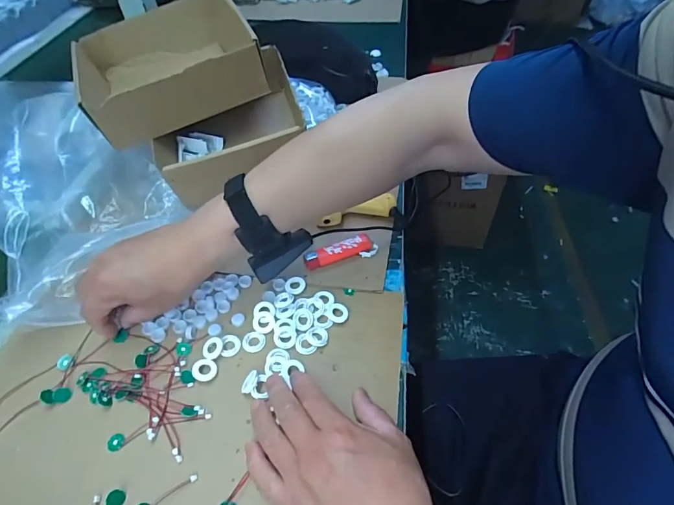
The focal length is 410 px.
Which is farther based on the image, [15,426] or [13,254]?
[13,254]

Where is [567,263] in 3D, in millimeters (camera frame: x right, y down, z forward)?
(764, 35, 1366)

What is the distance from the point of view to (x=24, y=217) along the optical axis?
0.432m

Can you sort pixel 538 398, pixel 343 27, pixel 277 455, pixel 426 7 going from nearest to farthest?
pixel 277 455 → pixel 538 398 → pixel 343 27 → pixel 426 7

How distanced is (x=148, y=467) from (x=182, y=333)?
12.7cm

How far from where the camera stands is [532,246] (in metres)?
1.396

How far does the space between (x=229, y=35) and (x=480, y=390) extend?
2.011ft

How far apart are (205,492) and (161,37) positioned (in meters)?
0.586

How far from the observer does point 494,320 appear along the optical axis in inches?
49.20

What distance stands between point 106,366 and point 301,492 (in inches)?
9.42

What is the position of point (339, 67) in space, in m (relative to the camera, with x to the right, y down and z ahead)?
(0.003, -0.283, 0.627)

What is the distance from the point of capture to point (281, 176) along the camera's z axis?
0.374m

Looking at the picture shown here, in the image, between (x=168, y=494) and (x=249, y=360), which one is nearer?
(x=168, y=494)

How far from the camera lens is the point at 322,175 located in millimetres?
379

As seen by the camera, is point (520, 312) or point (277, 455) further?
point (520, 312)

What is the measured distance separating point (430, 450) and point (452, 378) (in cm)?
10.3

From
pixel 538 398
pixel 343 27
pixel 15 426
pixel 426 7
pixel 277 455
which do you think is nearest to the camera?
pixel 277 455

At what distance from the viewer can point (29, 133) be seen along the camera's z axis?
22.19 inches

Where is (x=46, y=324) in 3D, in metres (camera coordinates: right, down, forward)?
(-0.297, 0.073, 0.421)

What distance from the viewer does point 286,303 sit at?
446 mm

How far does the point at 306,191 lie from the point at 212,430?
9.20 inches

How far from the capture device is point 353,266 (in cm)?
48.2

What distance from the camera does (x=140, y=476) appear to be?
34.7 cm
